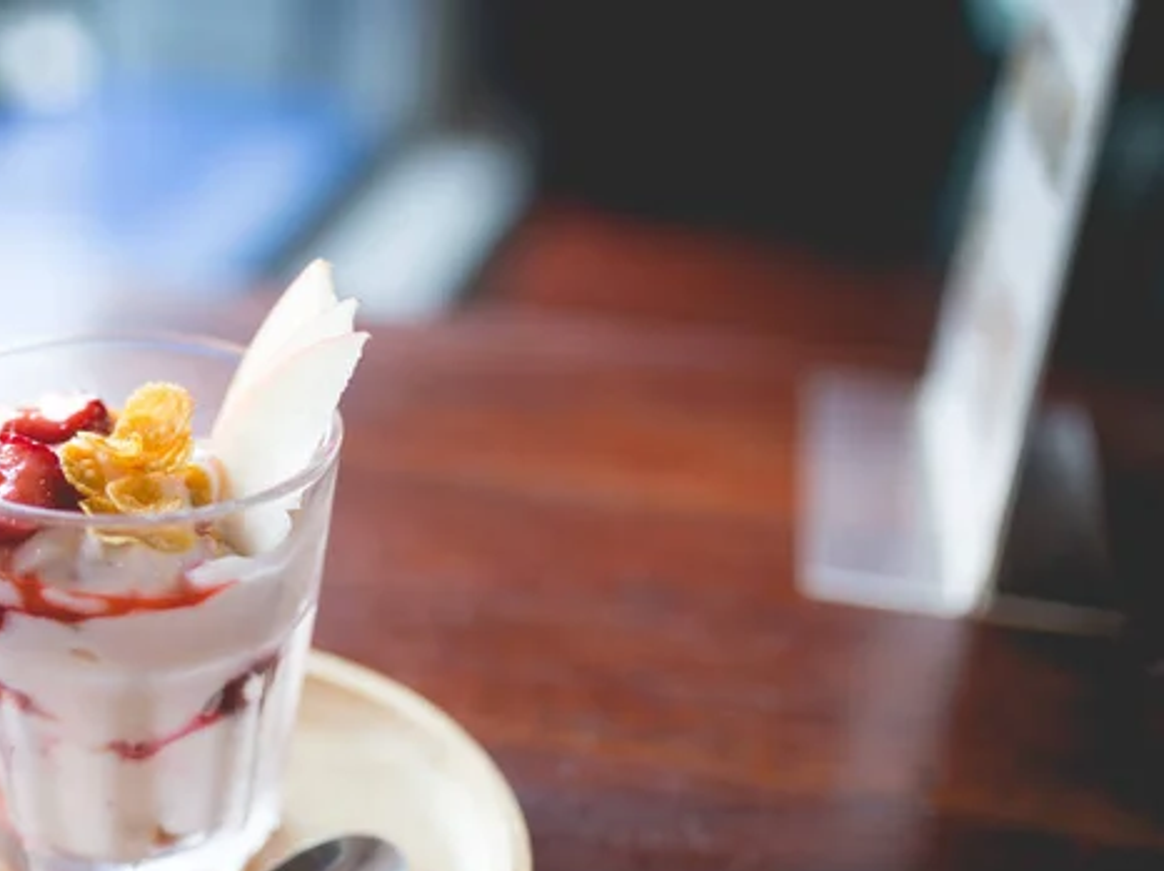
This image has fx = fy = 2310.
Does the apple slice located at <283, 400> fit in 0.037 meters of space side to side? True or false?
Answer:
True.
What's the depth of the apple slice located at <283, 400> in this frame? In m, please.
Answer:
~0.45 meters.
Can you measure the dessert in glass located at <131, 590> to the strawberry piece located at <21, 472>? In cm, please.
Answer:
~3 centimeters.
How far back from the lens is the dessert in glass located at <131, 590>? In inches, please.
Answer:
~17 inches.
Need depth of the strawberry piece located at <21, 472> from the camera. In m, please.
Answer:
~0.44 meters.
